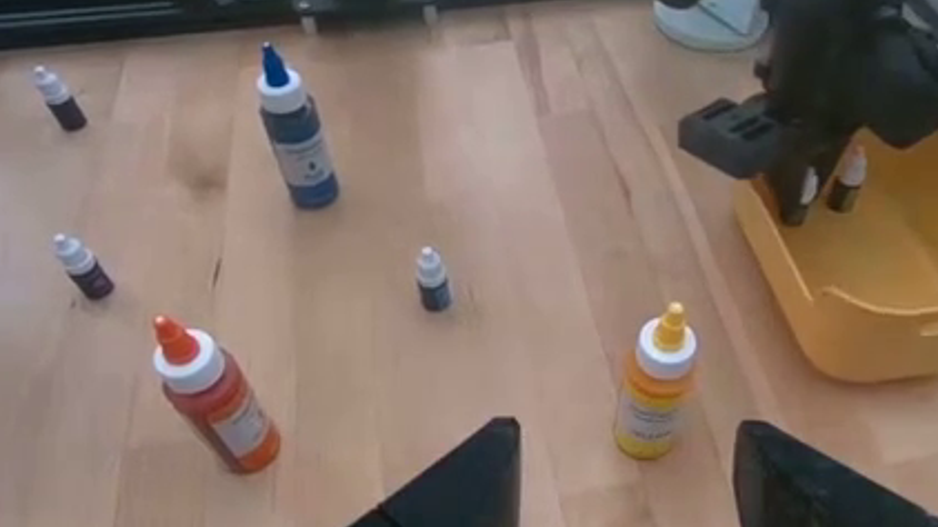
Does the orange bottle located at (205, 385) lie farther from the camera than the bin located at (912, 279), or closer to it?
Closer
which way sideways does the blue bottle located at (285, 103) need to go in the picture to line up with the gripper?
Right
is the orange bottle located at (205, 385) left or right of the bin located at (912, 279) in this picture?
Left
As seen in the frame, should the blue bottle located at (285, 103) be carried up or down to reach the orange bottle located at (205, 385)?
Down
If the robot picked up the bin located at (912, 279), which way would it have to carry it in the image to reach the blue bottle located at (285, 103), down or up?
Up
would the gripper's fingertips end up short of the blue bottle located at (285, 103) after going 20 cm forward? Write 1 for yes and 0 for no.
1
